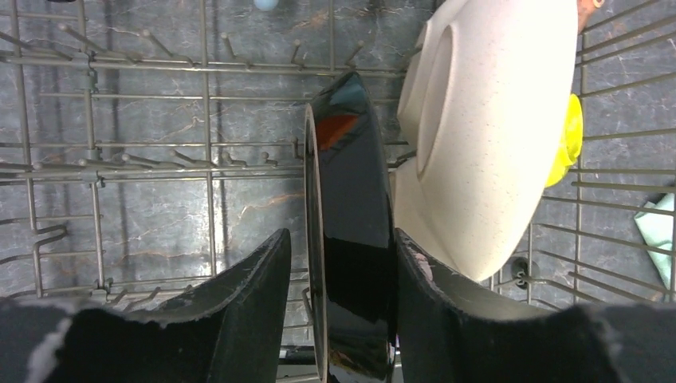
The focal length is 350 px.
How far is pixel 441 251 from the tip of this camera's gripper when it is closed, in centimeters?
5.7

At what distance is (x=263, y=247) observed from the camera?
0.117 meters

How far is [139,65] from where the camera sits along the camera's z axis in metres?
0.302

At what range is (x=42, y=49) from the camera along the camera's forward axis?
0.941ft

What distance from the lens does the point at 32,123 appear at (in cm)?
29.2

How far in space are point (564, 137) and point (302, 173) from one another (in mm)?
232

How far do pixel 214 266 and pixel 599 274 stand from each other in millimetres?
468

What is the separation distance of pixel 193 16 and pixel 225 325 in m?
0.333

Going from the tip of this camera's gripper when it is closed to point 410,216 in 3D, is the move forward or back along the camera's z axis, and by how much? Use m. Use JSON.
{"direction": "forward", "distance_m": 0.052}

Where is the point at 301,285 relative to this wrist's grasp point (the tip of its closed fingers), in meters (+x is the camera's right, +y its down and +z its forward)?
(-0.041, 0.077, 0.205)

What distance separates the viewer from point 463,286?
0.276 ft

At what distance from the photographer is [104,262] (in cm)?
31.7

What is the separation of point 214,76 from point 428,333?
0.314 meters

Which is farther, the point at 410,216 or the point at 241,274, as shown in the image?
the point at 410,216

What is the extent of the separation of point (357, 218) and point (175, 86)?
26.3 cm

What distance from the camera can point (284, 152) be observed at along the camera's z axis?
340 millimetres

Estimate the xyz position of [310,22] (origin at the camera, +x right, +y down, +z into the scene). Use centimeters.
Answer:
(-3.2, -16.5, 33.3)

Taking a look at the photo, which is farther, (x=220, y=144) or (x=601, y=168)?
(x=601, y=168)

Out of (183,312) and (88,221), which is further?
(88,221)

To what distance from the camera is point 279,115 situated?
0.335 meters

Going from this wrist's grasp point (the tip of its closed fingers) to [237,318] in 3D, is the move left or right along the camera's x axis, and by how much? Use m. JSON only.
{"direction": "left", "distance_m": 0.018}

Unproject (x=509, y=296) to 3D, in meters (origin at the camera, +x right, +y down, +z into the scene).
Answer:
(0.199, 0.124, 0.411)

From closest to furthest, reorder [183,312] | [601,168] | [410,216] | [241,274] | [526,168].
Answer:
[183,312]
[241,274]
[526,168]
[410,216]
[601,168]

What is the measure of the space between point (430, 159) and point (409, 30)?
0.822 feet

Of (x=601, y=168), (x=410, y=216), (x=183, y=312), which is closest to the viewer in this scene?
(x=183, y=312)

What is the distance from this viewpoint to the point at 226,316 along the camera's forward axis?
61mm

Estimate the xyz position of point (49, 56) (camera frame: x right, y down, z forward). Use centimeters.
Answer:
(-24.8, -11.5, 28.8)
